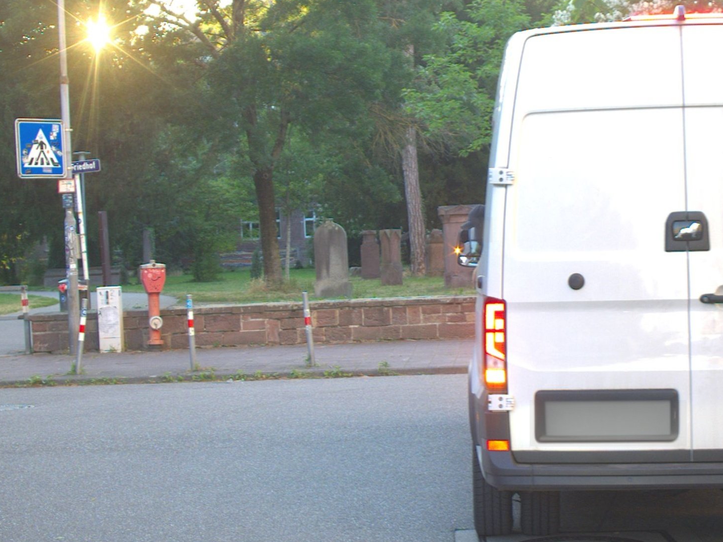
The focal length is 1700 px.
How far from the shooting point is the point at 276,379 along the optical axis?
68.8 feet

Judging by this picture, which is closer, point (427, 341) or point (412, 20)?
point (427, 341)

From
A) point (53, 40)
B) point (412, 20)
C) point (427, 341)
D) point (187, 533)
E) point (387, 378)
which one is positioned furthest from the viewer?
point (412, 20)

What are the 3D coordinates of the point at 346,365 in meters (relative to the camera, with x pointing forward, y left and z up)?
(21.59, 0.19, -1.19)

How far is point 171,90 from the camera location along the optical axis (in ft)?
134

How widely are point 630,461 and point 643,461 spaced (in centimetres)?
6

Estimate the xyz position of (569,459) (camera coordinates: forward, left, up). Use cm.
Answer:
(773, -95, -85)

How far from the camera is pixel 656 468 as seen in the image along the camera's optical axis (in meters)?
7.71

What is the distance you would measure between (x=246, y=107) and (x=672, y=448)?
1282 inches

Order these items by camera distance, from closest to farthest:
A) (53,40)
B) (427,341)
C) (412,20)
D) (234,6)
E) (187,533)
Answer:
1. (187,533)
2. (427,341)
3. (53,40)
4. (412,20)
5. (234,6)

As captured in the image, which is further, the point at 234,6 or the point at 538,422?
the point at 234,6

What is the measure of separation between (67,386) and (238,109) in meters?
19.8

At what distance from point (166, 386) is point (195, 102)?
68.9ft

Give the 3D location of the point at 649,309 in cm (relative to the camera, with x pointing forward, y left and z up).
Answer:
(768, -130, -17)

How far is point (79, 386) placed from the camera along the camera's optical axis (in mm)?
21233

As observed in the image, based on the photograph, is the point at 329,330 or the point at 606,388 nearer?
the point at 606,388

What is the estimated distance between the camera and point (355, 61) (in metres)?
38.7

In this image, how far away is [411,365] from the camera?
2127 centimetres

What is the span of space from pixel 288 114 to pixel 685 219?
41.0 metres

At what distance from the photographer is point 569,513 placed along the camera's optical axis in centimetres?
856

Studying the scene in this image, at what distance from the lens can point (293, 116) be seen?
47852 mm

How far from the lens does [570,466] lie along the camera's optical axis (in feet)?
25.5

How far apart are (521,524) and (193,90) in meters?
33.3
